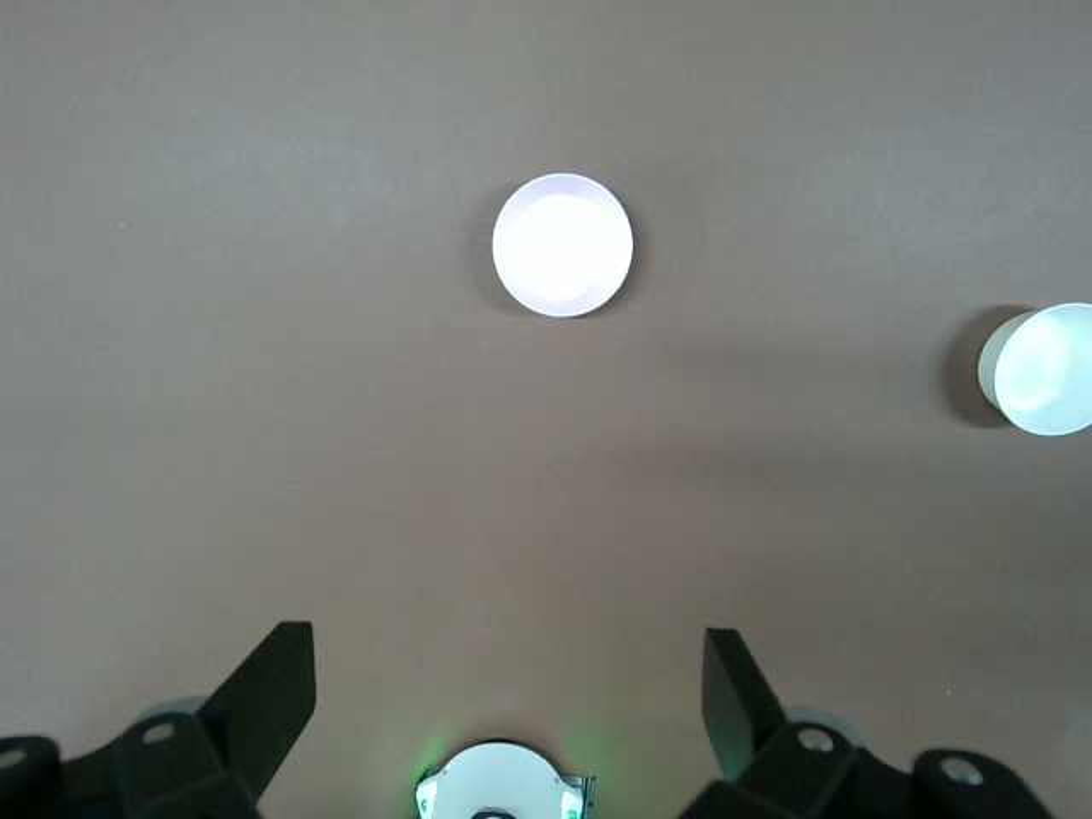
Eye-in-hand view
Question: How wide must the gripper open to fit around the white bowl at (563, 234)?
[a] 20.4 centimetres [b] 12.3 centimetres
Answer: [b] 12.3 centimetres

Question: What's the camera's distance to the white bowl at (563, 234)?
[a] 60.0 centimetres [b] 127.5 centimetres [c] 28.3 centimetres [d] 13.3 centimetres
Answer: [a] 60.0 centimetres

